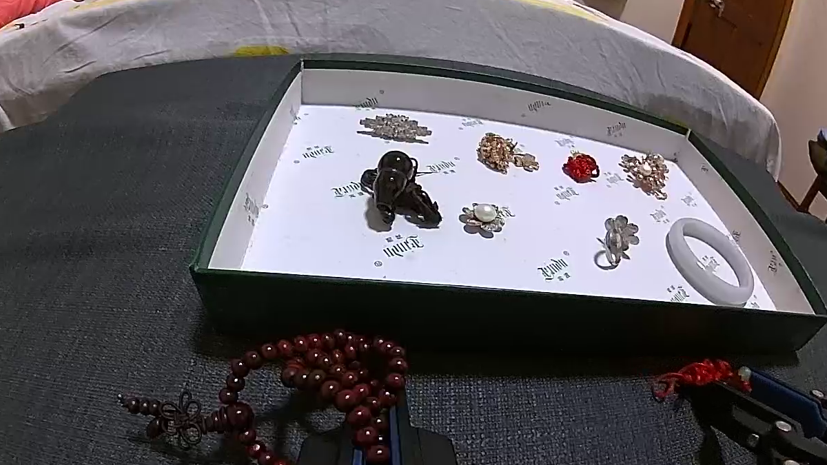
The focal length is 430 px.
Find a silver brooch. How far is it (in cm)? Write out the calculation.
Pixel: (398, 128)
Endpoints: (360, 120), (431, 133)
Size in pixels = sqrt((431 - 360)^2 + (133 - 120)^2) = 72 px
Real size ≈ 4.5 cm
Distance from the camera = focal length * real size / size in pixels = 430 * 4.5 / 72 = 26.9 cm
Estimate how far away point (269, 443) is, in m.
0.124
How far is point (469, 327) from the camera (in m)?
0.137
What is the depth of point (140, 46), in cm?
42.5
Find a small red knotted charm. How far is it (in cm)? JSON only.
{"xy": [582, 166], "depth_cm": 24.2}
